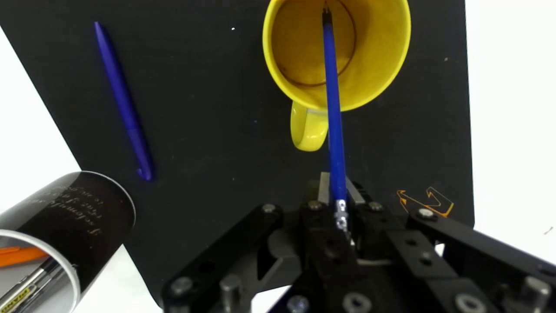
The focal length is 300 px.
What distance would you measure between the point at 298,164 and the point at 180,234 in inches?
5.73

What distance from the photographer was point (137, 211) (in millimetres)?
303

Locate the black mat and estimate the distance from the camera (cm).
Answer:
[208, 108], 26.9 cm

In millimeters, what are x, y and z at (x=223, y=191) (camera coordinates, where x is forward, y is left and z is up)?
(298, 50, -35)

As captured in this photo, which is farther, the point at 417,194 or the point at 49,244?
the point at 417,194

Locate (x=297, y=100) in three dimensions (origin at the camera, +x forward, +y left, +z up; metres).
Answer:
(0.172, -0.014, 0.032)

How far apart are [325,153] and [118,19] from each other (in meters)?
0.21

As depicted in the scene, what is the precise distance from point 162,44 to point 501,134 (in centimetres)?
32.5

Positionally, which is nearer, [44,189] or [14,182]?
[44,189]

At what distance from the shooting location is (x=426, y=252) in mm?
90

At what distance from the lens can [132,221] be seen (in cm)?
29.8

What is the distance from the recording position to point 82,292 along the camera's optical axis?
0.718ft

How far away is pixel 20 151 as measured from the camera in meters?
0.28

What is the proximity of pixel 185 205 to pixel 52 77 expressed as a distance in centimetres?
16.1

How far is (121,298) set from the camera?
0.34 m

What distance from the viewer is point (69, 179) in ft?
0.88

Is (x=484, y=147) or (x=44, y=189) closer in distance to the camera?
(x=44, y=189)

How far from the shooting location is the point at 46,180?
28.8 cm
